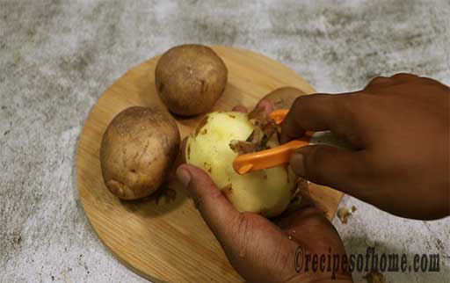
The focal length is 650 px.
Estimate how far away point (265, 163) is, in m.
0.48
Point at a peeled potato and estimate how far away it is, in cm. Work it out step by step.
Location: (222, 171)
Opposite edges: (199, 124), (282, 211)
Size in the image = √((282 - 199)² + (211 - 124)²) = 120 px
Actual size ≈ 9.3 cm
Distance from the camera = focal length × actual size / size in the image = 650 × 9.3 / 120 = 50.4 cm
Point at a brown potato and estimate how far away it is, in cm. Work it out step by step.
Location: (138, 151)
Opposite edges: (119, 197), (156, 109)
Size in the image = √((156 - 119)² + (197 - 109)²) = 95 px
Actual size ≈ 7.9 cm
Distance from the camera = focal length × actual size / size in the image = 650 × 7.9 / 95 = 54.1 cm
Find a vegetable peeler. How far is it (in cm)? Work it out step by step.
Location: (282, 149)
Opposite edges: (233, 165), (330, 132)
Size in the image = √((330 - 233)² + (165 - 132)²) = 102 px
Actual size ≈ 7.5 cm
Distance from the camera = focal length × actual size / size in the image = 650 × 7.5 / 102 = 47.8 cm
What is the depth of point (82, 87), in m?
0.67
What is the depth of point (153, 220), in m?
0.55
